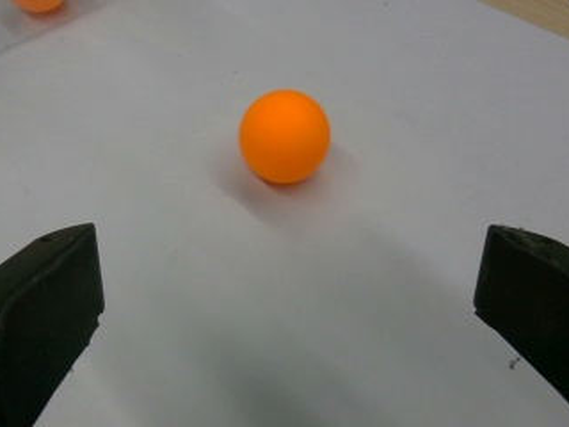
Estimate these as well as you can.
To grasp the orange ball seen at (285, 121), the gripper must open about 1.5 inches.
